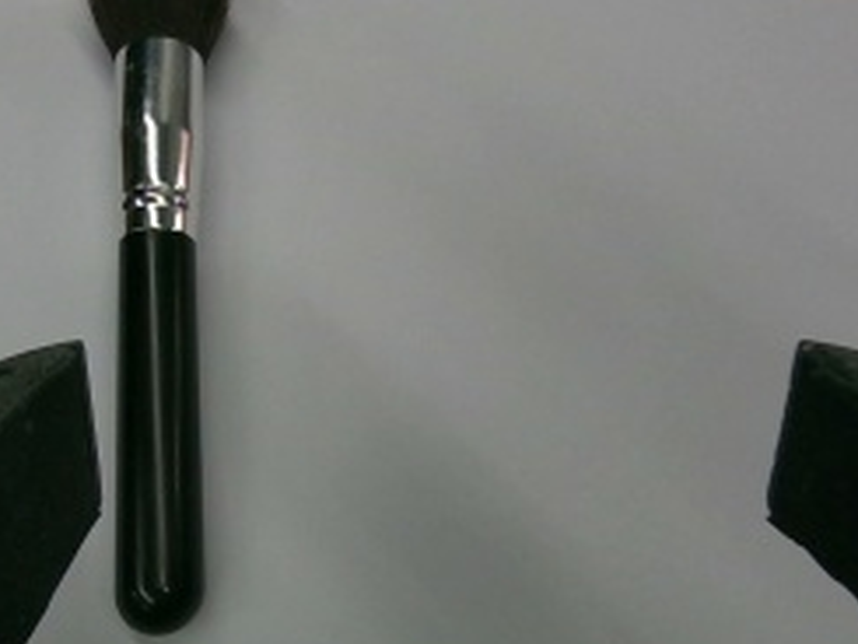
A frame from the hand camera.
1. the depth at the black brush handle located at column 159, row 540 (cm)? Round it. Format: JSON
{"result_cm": 15}
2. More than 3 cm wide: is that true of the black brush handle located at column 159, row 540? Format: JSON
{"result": false}
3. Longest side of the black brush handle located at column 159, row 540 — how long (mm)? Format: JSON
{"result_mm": 81}
